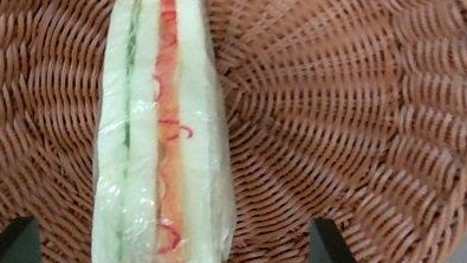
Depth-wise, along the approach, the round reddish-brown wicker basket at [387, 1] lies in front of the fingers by 9.4 centimeters.
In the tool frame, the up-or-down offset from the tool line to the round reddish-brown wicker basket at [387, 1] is 7.9 centimeters up.
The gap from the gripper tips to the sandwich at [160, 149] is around 3.7 centimeters.
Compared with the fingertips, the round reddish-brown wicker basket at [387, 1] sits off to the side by 10.6 centimeters right.
